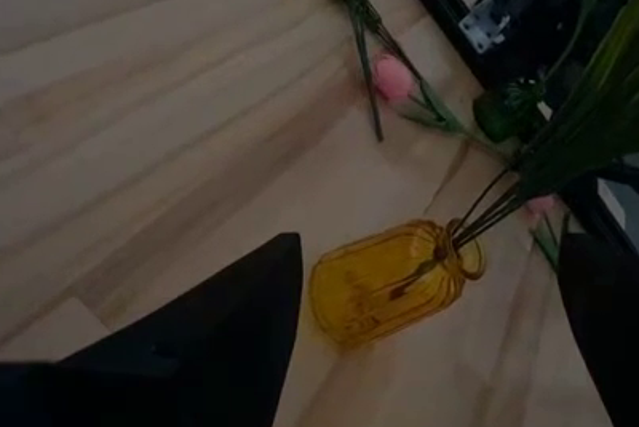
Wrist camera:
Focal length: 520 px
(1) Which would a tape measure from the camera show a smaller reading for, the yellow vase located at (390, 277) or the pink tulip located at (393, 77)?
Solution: The yellow vase
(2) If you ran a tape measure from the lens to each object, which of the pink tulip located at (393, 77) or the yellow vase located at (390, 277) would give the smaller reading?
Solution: The yellow vase
